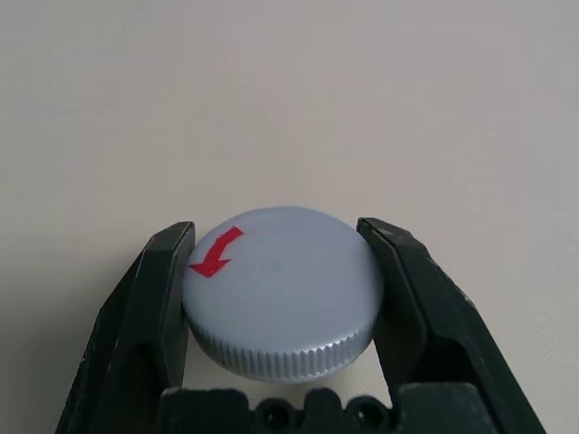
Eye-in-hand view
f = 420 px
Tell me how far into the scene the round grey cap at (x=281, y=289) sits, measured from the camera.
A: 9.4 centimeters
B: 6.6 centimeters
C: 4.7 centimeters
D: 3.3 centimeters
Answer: A
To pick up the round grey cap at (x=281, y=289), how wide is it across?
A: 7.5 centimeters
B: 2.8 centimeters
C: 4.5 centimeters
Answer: C
